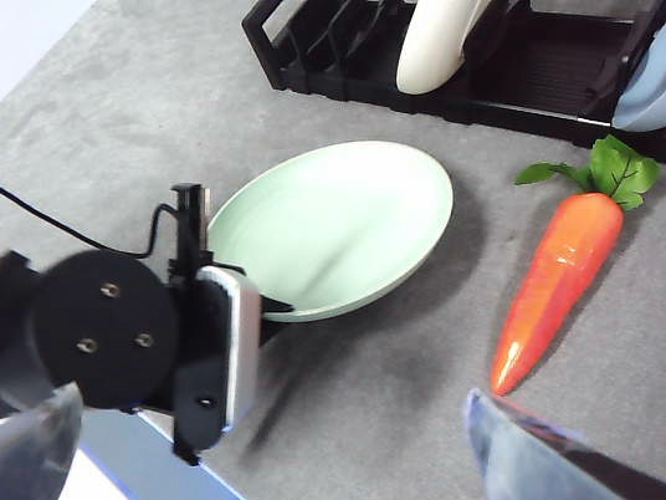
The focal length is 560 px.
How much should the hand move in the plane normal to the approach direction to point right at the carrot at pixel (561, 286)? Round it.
17 centimeters right and 5 centimeters down
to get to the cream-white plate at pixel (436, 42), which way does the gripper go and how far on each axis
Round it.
11 centimeters right, 9 centimeters up and 30 centimeters forward
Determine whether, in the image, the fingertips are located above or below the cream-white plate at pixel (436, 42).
below
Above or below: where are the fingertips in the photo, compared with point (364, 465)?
above
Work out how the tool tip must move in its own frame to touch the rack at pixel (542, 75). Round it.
21 centimeters right, 7 centimeters up and 37 centimeters forward
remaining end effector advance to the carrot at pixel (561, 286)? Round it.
21 centimeters
